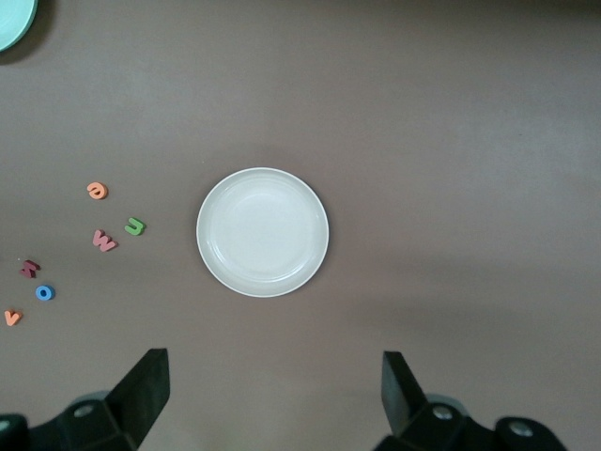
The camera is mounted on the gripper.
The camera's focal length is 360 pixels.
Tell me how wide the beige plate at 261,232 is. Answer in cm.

It measures about 20.0 centimetres.

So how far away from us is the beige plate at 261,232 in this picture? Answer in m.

Depth: 0.566 metres.

